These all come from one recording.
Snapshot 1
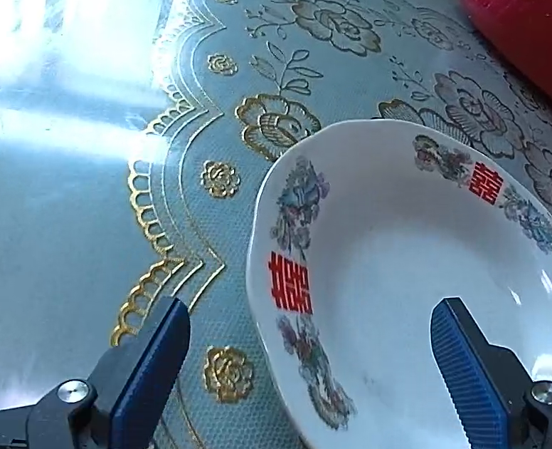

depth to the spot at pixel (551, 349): 19.4 cm
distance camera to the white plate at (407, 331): 18.8 cm
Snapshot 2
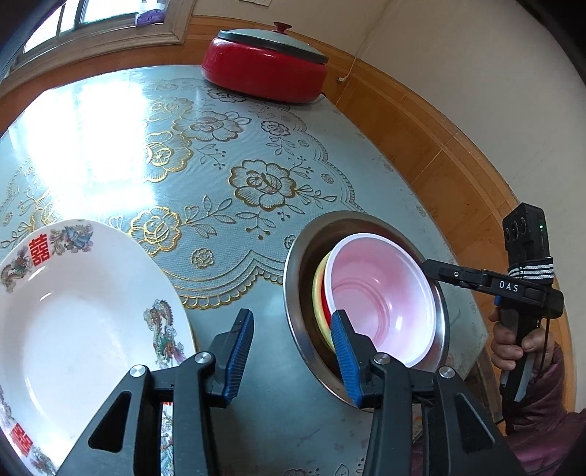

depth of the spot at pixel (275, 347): 17.8 cm
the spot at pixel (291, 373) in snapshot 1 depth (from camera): 12.9 cm
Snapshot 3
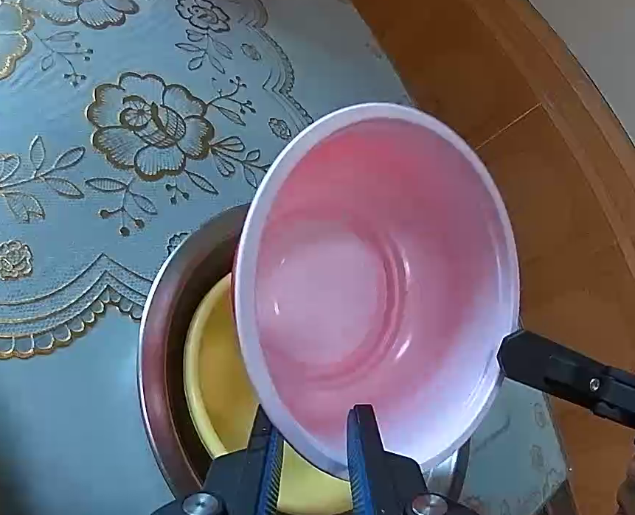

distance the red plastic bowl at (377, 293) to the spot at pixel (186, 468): 9.1 cm
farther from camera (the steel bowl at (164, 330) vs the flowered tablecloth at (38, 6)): the flowered tablecloth
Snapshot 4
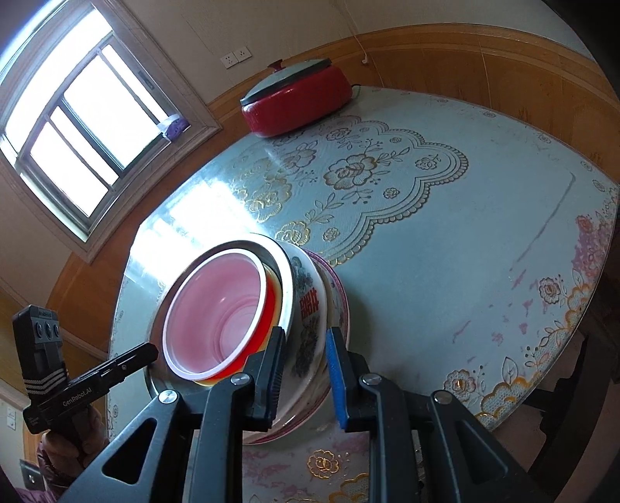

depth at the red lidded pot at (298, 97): 46.5 cm
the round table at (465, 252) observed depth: 19.2 cm
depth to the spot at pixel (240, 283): 18.1 cm
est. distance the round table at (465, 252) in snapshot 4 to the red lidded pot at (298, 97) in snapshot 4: 51.2 cm
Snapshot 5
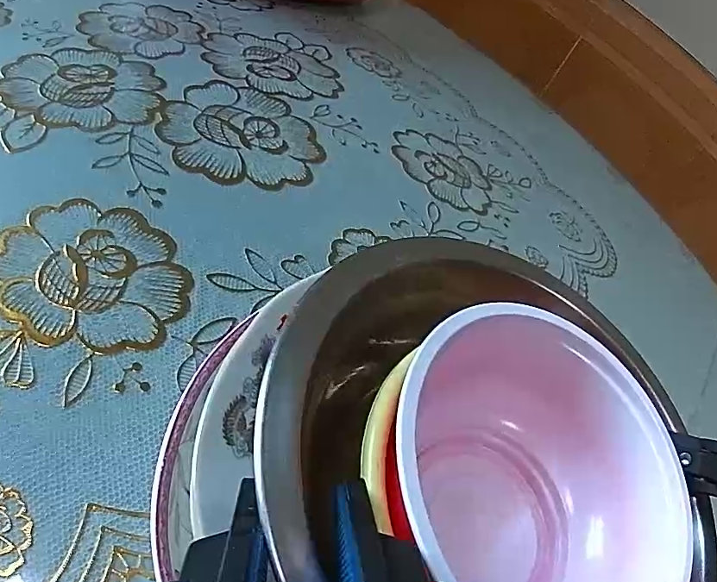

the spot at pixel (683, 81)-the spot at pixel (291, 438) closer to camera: the spot at pixel (291, 438)
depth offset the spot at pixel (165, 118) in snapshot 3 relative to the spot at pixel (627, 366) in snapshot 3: -59.4 cm
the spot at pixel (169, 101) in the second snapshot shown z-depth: 31.7 cm
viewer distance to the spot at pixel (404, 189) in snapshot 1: 22.0 cm
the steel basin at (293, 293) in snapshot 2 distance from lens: 13.5 cm
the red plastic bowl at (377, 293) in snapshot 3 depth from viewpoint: 15.7 cm
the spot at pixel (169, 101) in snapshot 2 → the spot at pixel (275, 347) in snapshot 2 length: 46.6 cm
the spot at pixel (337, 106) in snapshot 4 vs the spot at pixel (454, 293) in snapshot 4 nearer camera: the spot at pixel (454, 293) in snapshot 4
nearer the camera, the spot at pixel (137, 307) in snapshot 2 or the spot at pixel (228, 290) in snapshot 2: the spot at pixel (137, 307) in snapshot 2
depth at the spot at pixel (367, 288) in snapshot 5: 15.1 cm
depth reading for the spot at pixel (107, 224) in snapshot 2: 17.0 cm
